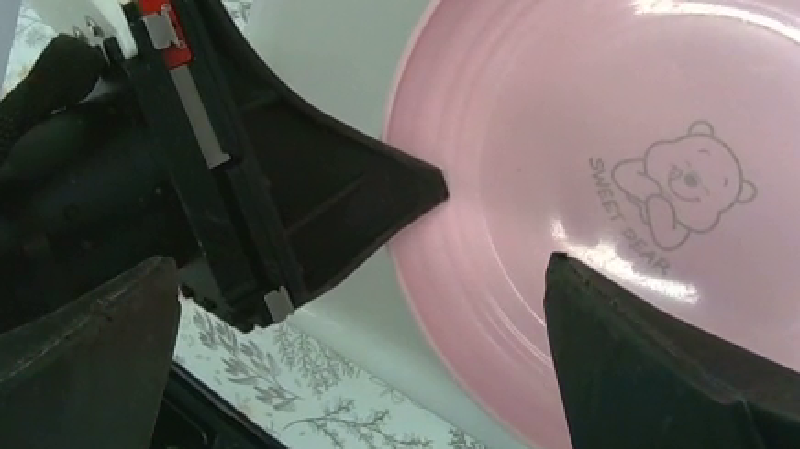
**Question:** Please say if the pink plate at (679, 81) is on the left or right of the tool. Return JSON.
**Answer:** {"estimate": "right"}

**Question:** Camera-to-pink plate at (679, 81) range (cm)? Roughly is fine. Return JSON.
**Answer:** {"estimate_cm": 24}

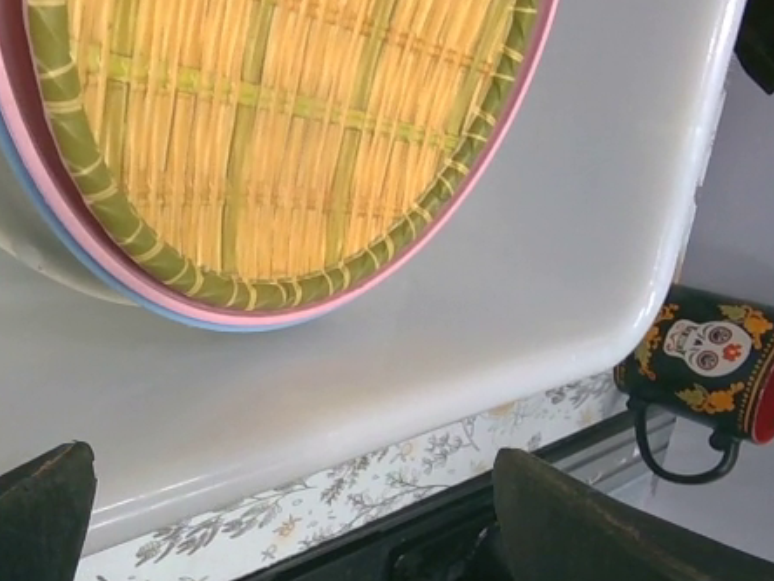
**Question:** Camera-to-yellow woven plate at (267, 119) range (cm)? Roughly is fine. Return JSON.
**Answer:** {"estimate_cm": 20}

